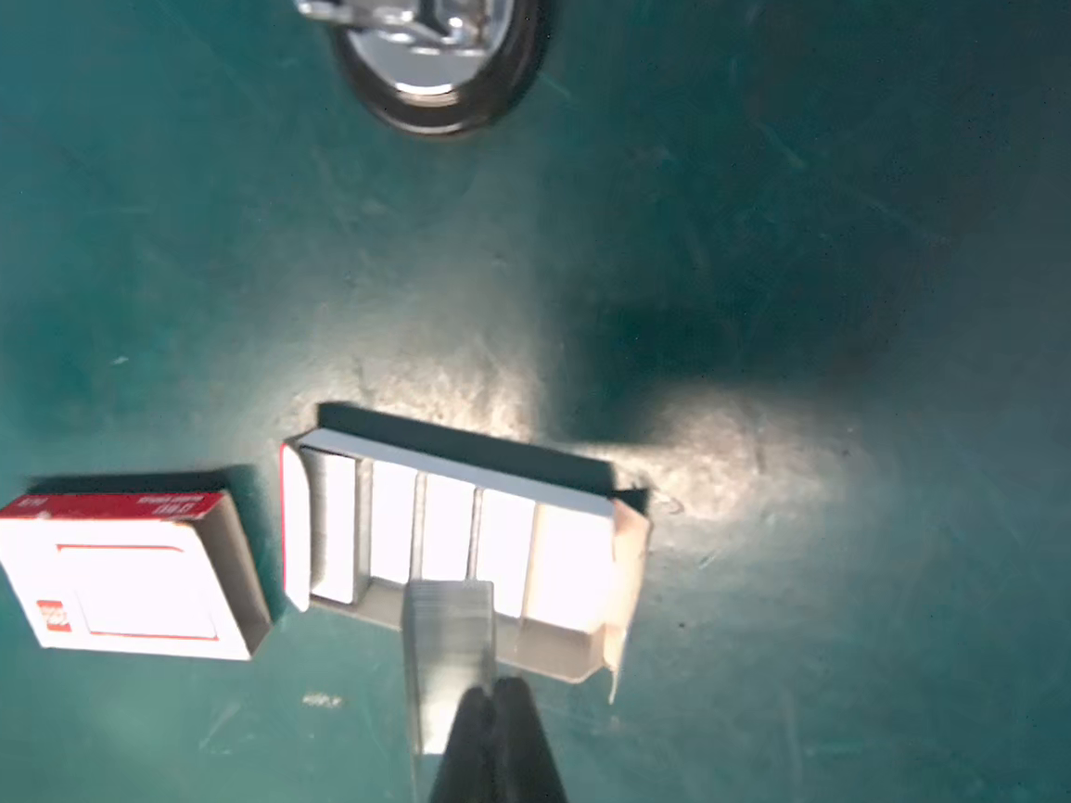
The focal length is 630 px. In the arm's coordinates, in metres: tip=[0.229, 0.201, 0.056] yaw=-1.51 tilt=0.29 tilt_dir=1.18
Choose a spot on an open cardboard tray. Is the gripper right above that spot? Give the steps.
Open cardboard tray: pixel (549, 654)
Going straight down, the gripper lands at: (526, 540)
Error right in the picture ≈ 0.005 m
Error up in the picture ≈ -0.028 m
Picture right, in the arm's axes = (cos(yaw), sin(yaw)) = (cos(-1.51), sin(-1.51)) = (0.061, -0.998)
Picture up, in the arm's axes = (-sin(yaw), cos(yaw)) = (0.998, 0.061)
Move = error right · picture right + error up · picture up = 0.005 · (0.061, -0.998) + (-0.028) · (0.998, 0.061) = (-0.028, -0.007) m
Goal = tip + move = (0.229, 0.201) + (-0.028, -0.007) = (0.201, 0.194) m
Length of the move = √((-0.028)² + (-0.007)²) = 0.029 m
Lined up (within 0.02 m)? 0.029 ≥ 0.02, so no
